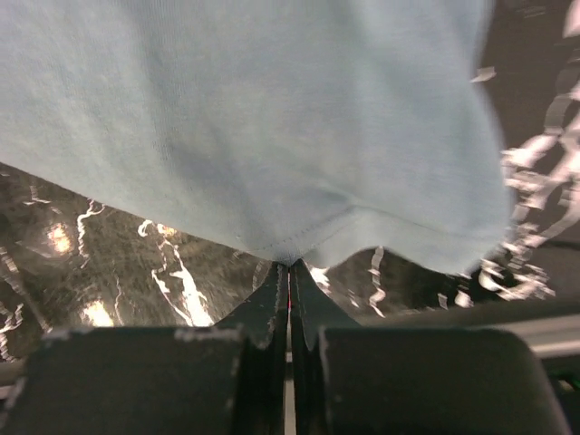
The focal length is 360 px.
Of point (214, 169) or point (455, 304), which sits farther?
point (455, 304)

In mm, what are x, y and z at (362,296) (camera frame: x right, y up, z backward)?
(37, -40, -189)

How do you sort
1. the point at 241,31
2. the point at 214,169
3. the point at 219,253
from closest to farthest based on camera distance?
the point at 241,31
the point at 214,169
the point at 219,253

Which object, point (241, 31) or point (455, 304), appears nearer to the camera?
point (241, 31)

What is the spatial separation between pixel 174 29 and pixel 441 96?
0.096 m

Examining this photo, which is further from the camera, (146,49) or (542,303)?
(542,303)

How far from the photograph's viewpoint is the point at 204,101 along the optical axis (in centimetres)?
12.7

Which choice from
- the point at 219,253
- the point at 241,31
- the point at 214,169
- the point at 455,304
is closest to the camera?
the point at 241,31

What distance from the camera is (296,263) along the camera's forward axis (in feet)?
0.448

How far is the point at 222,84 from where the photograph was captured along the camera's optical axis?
0.411ft

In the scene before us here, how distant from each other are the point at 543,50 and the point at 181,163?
0.144 metres

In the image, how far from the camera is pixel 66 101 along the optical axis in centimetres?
12.2

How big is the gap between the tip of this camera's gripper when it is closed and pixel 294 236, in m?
0.013

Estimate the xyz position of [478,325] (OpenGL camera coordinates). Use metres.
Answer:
(0.108, -0.061, -0.207)

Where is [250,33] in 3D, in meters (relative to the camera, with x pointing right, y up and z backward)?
(-0.014, 0.063, -0.118)

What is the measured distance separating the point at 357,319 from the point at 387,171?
0.308 ft

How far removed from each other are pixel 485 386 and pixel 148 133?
5.09 inches

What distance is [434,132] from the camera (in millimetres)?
134

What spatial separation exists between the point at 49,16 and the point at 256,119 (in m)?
0.072

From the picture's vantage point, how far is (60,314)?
0.179 metres

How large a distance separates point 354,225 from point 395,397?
121mm

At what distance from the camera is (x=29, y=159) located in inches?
5.06

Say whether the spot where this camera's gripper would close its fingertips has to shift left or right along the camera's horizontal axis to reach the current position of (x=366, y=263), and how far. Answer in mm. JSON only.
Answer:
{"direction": "right", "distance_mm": 38}

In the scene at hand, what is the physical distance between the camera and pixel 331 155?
13.6 centimetres

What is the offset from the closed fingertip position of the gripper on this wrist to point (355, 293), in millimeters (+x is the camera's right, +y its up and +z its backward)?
(34, -18, -38)

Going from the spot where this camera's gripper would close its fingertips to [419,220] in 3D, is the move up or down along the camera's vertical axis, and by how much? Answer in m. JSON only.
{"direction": "up", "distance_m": 0.020}

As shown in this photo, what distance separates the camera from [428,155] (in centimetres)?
13.6
